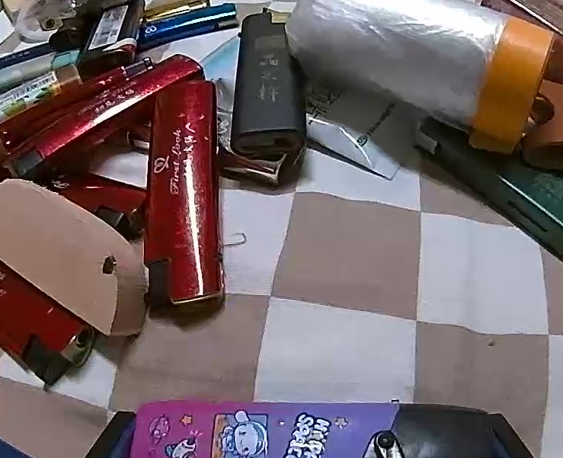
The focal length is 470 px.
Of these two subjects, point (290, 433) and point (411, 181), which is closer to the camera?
point (290, 433)

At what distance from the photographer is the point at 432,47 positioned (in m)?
0.12

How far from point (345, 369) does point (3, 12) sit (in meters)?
0.31

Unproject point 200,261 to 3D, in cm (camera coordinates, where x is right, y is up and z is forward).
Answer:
(-1.9, -0.8, 11.3)

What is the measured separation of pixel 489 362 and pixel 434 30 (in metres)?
0.09

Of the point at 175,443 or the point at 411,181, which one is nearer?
the point at 175,443

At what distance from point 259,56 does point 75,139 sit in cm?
6.6

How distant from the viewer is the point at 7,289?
11.4cm

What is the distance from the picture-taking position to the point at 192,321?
11.3 cm

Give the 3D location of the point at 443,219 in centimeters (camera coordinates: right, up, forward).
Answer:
(4.7, 0.4, 13.2)

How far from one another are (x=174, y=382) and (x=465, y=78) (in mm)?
110

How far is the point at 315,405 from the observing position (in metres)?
0.09

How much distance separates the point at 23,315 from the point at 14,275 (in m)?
0.01

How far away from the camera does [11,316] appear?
110 millimetres

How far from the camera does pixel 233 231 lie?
0.427 ft

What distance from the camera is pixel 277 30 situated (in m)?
0.17

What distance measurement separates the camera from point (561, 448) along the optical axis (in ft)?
0.29

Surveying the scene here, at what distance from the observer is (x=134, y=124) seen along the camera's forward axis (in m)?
0.15

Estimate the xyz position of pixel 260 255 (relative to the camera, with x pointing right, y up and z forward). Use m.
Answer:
(-0.005, -0.007, 0.124)

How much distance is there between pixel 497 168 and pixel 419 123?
0.101 ft
